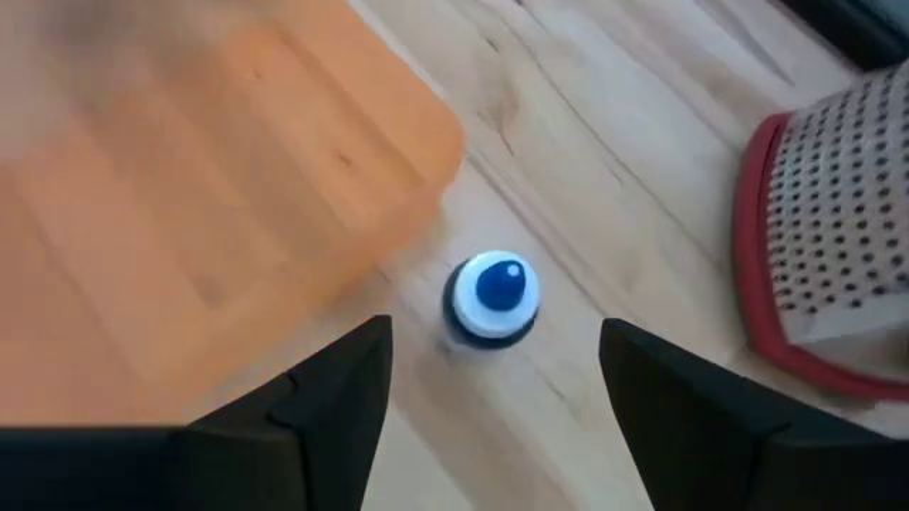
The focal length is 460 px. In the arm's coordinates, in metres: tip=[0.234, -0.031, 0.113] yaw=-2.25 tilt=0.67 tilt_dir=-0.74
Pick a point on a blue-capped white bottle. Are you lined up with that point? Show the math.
Blue-capped white bottle: pixel (493, 297)
Going straight down, the gripper lands at: (462, 372)
Gap right in the picture ≈ 0.003 m
Gap up in the picture ≈ 0.017 m
Picture right, in the arm's axes = (cos(yaw), sin(yaw)) = (cos(-2.25), sin(-2.25)) = (-0.628, -0.778)
Picture up, in the arm's axes = (-sin(yaw), cos(yaw)) = (0.778, -0.628)
Move = gap right · picture right + gap up · picture up = 0.003 · (-0.628, -0.778) + 0.017 · (0.778, -0.628) = (0.011, -0.013) m
New position = tip + move = (0.234, -0.031) + (0.011, -0.013) = (0.245, -0.044) m
Length of the move = √(0.011² + (-0.013)²) = 0.017 m
Lined up (within 0.02 m)? 0.017 < 0.02, so yes
